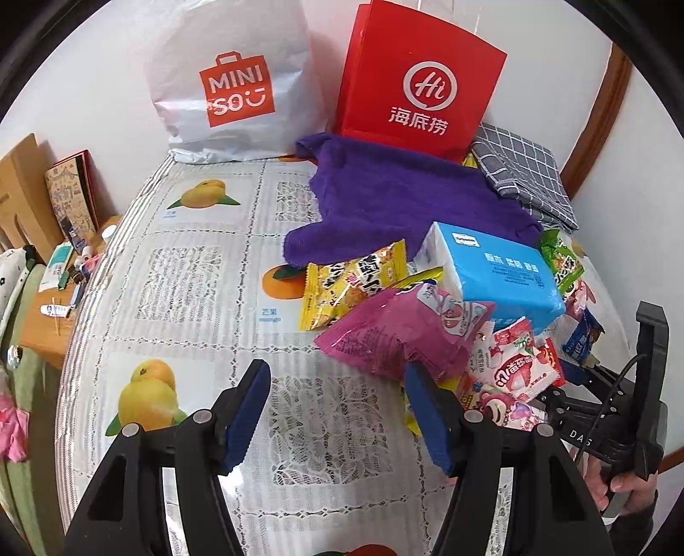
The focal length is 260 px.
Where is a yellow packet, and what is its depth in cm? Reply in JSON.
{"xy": [336, 288], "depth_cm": 19.0}
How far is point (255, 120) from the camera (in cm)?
27.2
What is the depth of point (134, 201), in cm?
25.2
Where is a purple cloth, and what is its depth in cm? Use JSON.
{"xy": [378, 196], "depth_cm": 31.9}
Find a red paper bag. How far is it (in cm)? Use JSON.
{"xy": [419, 80], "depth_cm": 26.3}
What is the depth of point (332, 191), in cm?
25.3
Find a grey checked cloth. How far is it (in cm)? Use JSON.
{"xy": [521, 170], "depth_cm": 40.4}
